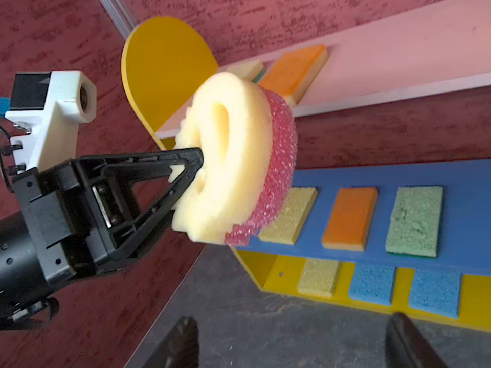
Q: Tell the distance of the fingers tips to the round yellow smiley sponge. [cm]
A: 11.8 cm.
